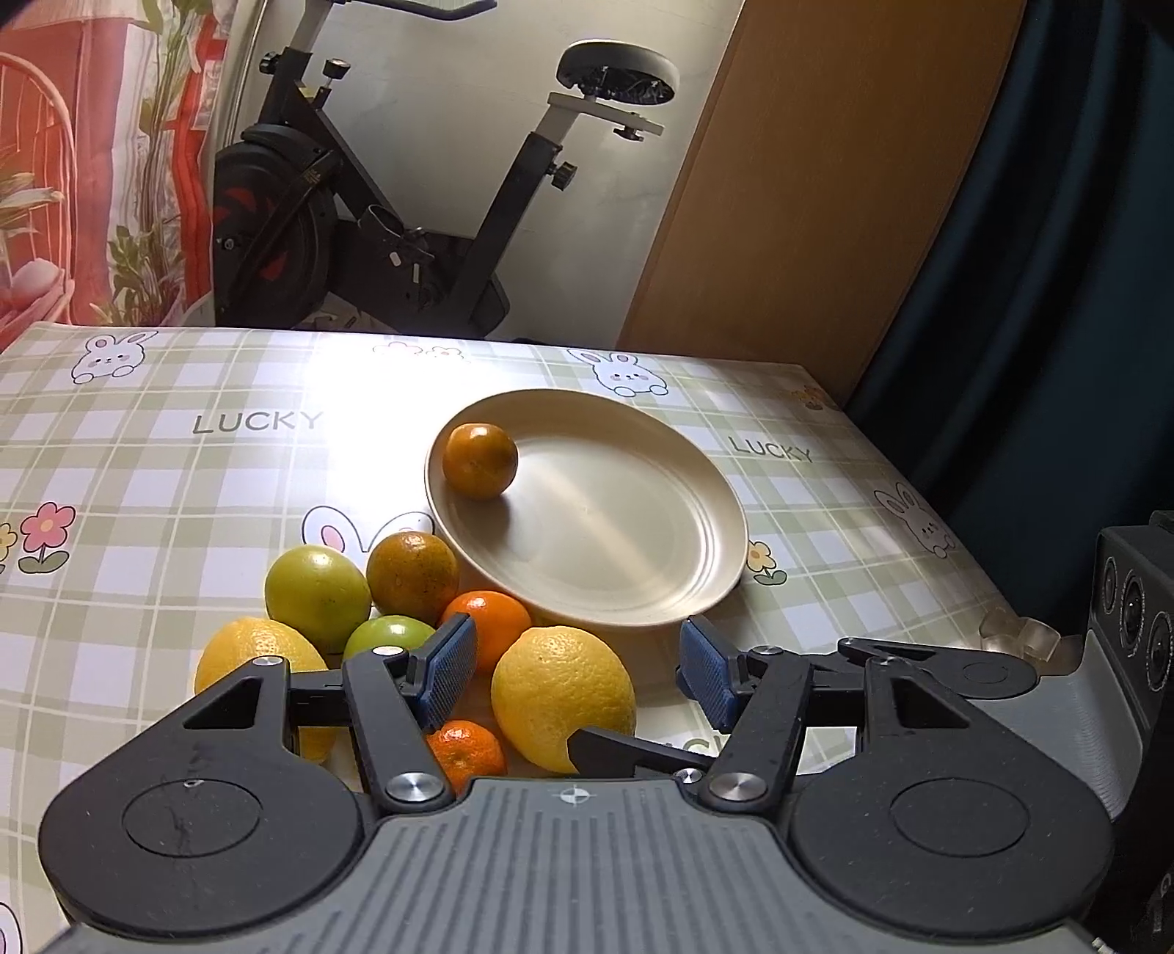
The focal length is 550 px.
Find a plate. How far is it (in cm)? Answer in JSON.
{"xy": [617, 525], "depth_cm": 32.3}
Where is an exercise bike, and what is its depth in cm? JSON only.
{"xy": [283, 246], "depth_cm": 93.4}
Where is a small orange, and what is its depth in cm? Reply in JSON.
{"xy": [499, 617], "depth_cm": 22.2}
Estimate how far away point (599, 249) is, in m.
1.229
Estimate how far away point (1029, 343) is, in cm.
41.0
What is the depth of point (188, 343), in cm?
34.6
